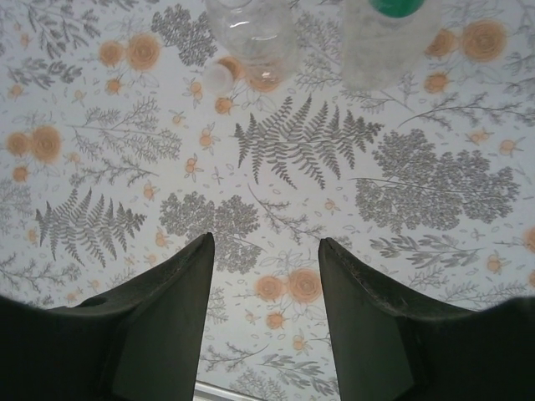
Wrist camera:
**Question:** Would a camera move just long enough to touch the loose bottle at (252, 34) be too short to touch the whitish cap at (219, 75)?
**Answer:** yes

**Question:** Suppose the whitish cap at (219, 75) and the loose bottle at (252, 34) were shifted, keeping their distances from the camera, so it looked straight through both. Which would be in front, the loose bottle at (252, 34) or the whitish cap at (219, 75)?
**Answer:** the loose bottle

